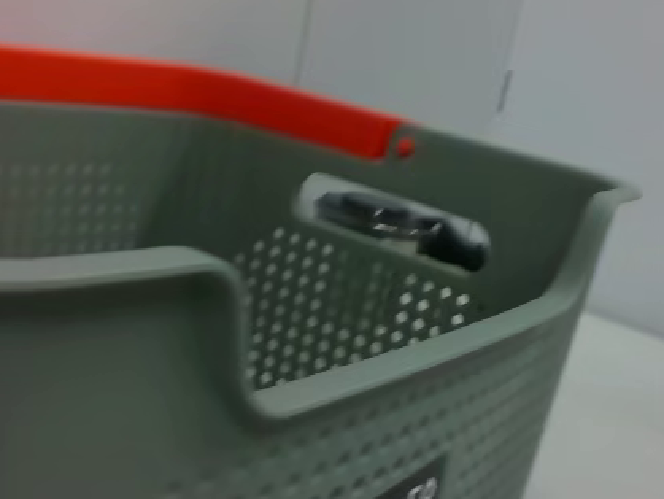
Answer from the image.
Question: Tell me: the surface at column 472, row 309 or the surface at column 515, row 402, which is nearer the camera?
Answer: surface at column 515, row 402

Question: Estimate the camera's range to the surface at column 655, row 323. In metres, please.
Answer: 0.922

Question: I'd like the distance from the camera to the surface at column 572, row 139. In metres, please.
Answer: 0.953

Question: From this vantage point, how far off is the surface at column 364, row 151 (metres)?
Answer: 0.484

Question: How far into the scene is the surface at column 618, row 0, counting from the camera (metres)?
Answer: 0.917

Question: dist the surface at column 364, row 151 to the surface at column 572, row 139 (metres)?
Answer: 0.520

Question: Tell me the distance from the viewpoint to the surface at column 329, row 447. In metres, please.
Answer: 0.235

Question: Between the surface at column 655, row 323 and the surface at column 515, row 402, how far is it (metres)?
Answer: 0.623

